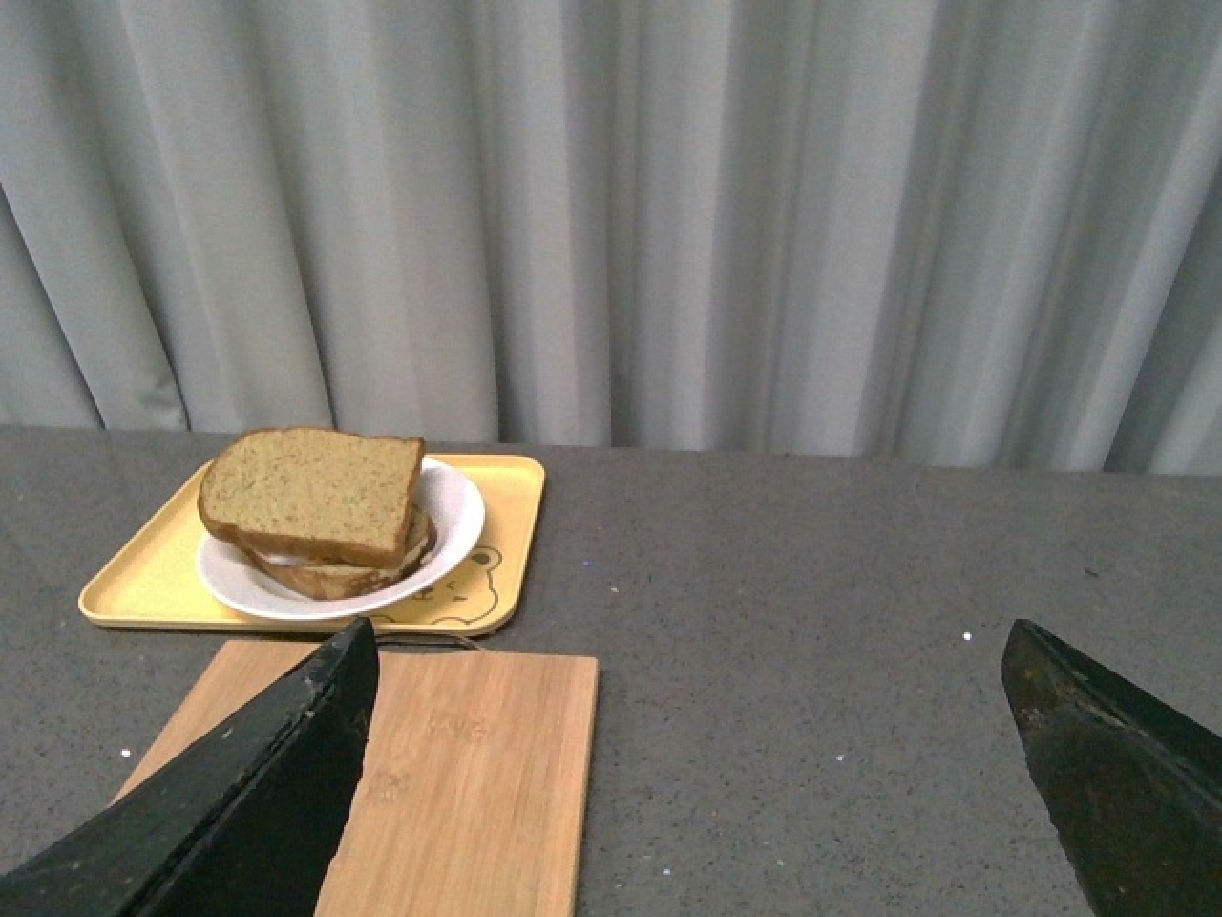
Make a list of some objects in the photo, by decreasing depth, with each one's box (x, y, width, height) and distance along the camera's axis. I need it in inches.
gray curtain: [0, 0, 1222, 474]; 25.2 in
yellow tray: [78, 455, 468, 181]; 21.6 in
sandwich: [199, 428, 238, 172]; 19.6 in
wooden cutting board: [120, 640, 478, 277]; 14.8 in

